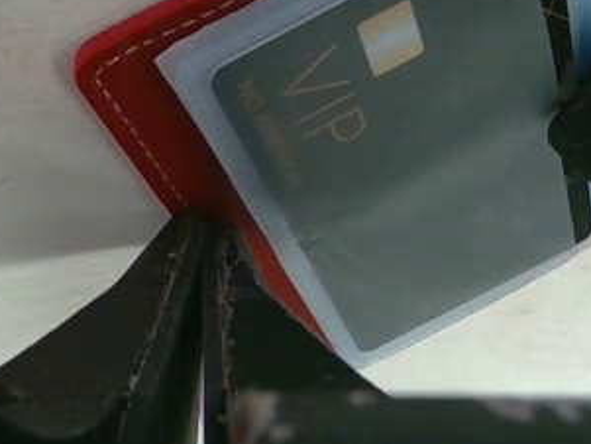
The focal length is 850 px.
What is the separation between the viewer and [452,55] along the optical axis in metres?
0.135

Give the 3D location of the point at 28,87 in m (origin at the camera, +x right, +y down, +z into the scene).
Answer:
(-0.039, -0.020, 0.120)

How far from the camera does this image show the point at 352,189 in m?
0.148

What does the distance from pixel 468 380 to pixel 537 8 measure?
12.2 cm

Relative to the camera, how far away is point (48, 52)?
116mm

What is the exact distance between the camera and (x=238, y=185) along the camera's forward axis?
0.139 m

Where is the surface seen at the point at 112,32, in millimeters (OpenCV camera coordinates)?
(-26, -27, 117)

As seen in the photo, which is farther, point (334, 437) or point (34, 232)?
point (34, 232)

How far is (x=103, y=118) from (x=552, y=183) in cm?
8.8

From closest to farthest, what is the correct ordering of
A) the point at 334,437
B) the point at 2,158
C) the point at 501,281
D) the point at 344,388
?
1. the point at 334,437
2. the point at 344,388
3. the point at 2,158
4. the point at 501,281

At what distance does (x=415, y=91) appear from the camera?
13.8 cm

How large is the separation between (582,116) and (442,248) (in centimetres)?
4.0

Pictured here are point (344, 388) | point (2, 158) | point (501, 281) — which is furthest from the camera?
point (501, 281)

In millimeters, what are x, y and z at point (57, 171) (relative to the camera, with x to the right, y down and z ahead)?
(-38, -8, 133)

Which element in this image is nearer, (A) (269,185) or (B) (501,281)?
(A) (269,185)

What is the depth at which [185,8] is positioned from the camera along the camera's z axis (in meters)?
0.117

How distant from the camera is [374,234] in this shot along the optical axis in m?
0.158

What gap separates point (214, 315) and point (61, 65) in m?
0.045

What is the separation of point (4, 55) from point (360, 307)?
8.8 centimetres

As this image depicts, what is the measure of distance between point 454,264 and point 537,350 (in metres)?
0.072

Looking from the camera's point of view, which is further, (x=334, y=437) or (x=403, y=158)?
(x=403, y=158)

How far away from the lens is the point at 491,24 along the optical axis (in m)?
0.134

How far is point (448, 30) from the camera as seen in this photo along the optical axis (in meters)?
0.132
